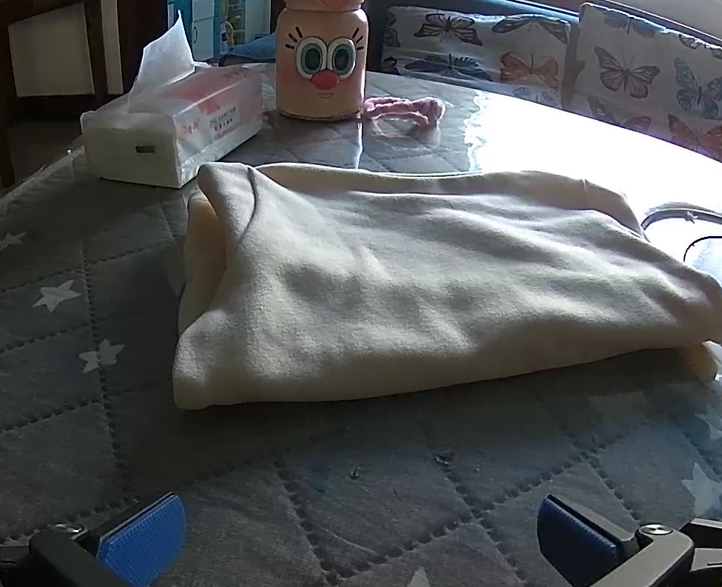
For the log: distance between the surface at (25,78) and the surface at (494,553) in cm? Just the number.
326.5
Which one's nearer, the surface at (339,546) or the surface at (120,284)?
surface at (339,546)
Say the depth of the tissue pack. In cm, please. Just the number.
32.9
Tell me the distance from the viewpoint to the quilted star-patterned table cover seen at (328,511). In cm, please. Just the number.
17.1
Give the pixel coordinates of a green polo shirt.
not in the image
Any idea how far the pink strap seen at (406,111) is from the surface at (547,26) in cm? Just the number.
146.8
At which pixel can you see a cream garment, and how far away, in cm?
(417,281), 24.4 cm
